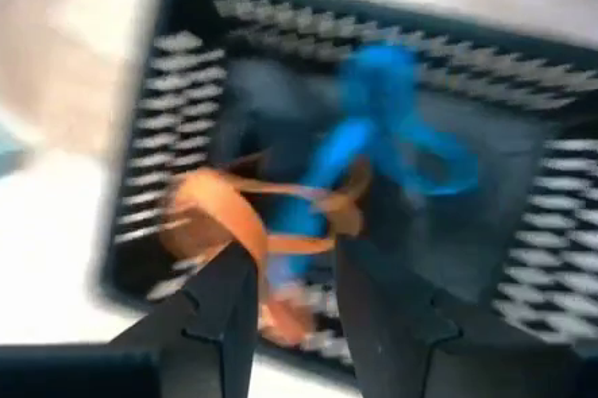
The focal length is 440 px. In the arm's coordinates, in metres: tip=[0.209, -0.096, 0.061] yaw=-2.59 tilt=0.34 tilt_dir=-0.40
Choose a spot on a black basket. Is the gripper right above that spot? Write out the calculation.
Black basket: at (581, 111)
Going straight down, the gripper lands at: (317, 219)
Offset right in the picture ≈ 0.084 m
Offset up in the picture ≈ 0.037 m
Picture right, in the arm's axes = (cos(yaw), sin(yaw)) = (cos(-2.59), sin(-2.59)) = (-0.852, -0.524)
Picture up, in the arm's axes = (-sin(yaw), cos(yaw)) = (0.524, -0.852)
Move = offset right × picture right + offset up × picture up = 0.084 × (-0.852, -0.524) + 0.037 × (0.524, -0.852) = (-0.052, -0.076) m
Goal = tip + move = (0.209, -0.096) + (-0.052, -0.076) = (0.157, -0.172) m
Length of the move = √((-0.052)² + (-0.076)²) = 0.092 m
Lined up (within 0.02 m)? 0.092 ≥ 0.02, so no
